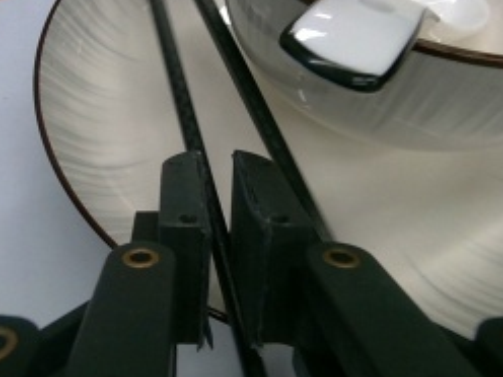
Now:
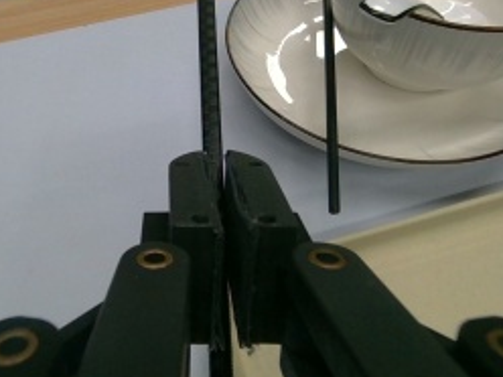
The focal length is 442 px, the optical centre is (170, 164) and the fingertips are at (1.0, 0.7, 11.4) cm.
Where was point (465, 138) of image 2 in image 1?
[477, 231]
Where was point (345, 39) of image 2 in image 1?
[257, 72]
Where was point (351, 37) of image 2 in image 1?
[268, 74]
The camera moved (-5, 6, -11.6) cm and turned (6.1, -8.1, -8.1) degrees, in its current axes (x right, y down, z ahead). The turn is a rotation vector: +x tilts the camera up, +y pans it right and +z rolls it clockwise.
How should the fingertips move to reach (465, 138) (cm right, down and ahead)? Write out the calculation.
Same point in image 1: (477, 231)
Lens distortion: small
Corrected for the turn = (477, 231) rotated by (-6.1, 8.1, 8.1) degrees = (573, 346)
Shift in y = 346 - 138 = 208 px
Pixels from centre = 346 - 164 = 182 px
Depth = (focal length · move down - pixels from centre · move ahead) / shift = (442 · 6 - 182 · (-11.6)) / 208 = (2652 - (-2111.2)) / 208 = 4763.2 / 208 = 22.9 cm
Right of the camera = (x - centre x) · depth / focal length = (465 - 170) · 22.9 / 442 = 15.3 cm
Down from the camera = (y - centre y) · depth / focal length = (138 - 164) · 22.9 / 442 = -1.3 cm
Offset = (right, down, depth) - fingertips = (15.3, -1.3, 22.9) - (1.0, 0.7, 11.4) = (14.3, -2.0, 11.5) cm
Between the fingers? no
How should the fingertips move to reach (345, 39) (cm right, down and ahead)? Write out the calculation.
Same point in image 1: (257, 72)
Lens distortion: small
Corrected for the turn = (257, 72) rotated by (-6.1, 8.1, 8.1) degrees = (331, 135)
Shift in y = 135 - 39 = 96 px
Pixels from centre = 135 - 164 = -29 px
Depth = (focal length · move down - pixels from centre · move ahead) / shift = (442 · 6 - (-29) · (-11.6)) / 96 = (2652 - 336.4) / 96 = 2315.6 / 96 = 24.1 cm
Right of the camera = (x - centre x) · depth / focal length = (345 - 170) · 24.1 / 442 = 9.5 cm
Down from the camera = (y - centre y) · depth / focal length = (39 - 164) · 24.1 / 442 = -6.8 cm
Offset = (right, down, depth) - fingertips = (9.5, -6.8, 24.1) - (1.0, 0.7, 11.4) = (8.5, -7.5, 12.7) cm
Between the fingers? no
